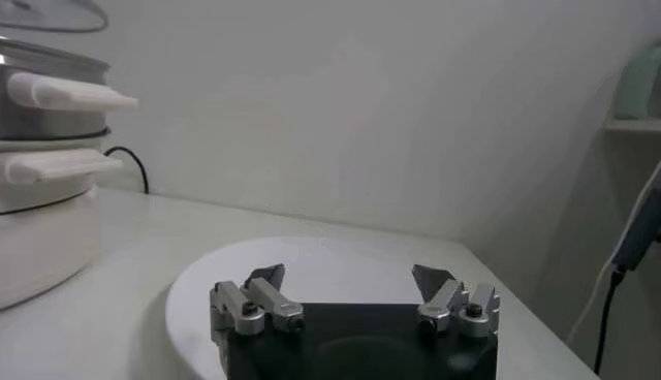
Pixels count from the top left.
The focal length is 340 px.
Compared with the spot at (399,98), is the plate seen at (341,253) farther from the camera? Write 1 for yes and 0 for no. 0
